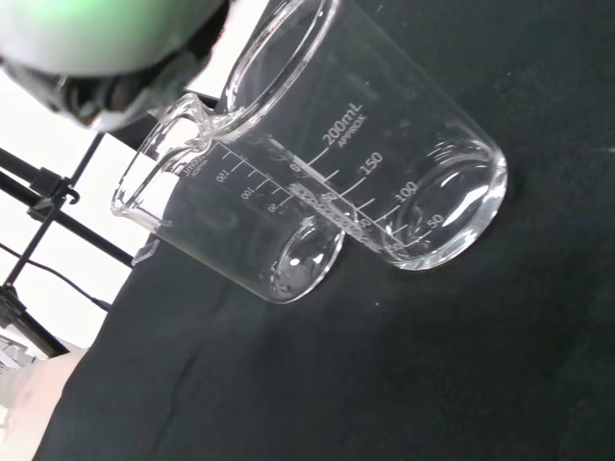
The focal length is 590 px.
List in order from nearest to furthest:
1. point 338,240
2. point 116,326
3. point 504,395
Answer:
point 504,395
point 338,240
point 116,326

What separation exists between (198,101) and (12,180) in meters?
0.699

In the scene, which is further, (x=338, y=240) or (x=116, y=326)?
(x=116, y=326)

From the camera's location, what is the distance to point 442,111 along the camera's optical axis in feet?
0.689

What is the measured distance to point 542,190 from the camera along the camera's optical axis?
0.203m

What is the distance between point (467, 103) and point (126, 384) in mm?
295

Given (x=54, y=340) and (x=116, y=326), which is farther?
(x=54, y=340)

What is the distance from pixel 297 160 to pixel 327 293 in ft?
0.317

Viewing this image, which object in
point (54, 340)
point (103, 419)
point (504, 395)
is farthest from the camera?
point (54, 340)

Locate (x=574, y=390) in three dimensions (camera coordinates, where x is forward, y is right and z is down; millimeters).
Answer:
(155, 69, 42)

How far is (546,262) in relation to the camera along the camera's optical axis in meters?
0.185

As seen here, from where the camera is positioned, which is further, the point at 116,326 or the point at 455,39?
the point at 116,326

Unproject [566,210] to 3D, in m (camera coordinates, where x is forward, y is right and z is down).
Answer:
(0.190, 0.082, -0.007)

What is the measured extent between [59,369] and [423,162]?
505mm

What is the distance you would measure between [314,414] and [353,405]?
0.022 meters

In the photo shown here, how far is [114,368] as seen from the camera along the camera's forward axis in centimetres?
44.6

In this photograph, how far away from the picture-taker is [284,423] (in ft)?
0.800

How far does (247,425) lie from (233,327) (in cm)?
7.5

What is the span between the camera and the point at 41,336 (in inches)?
26.24

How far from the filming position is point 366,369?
0.730 feet

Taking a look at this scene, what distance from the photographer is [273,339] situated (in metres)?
0.289

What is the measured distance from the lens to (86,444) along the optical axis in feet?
1.328

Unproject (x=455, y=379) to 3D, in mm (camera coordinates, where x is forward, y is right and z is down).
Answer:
(187, 46, 47)
